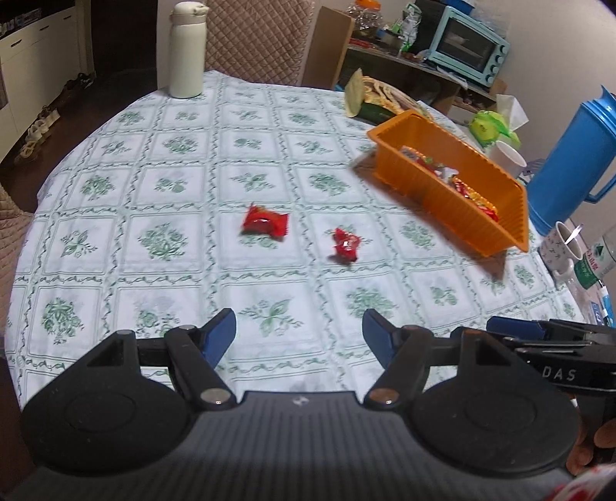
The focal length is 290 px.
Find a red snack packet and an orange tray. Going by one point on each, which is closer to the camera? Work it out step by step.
Red snack packet: pixel (260, 220), depth ~ 29.0 cm
Orange tray: pixel (411, 180), depth ~ 36.8 cm
Compare the depths: 29.0 < 36.8
Closer to the camera: red snack packet
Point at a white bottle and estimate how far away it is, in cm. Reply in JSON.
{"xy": [189, 32], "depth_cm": 36.1}
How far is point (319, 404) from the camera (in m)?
0.059
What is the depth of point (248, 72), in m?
0.995
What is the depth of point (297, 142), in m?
0.423
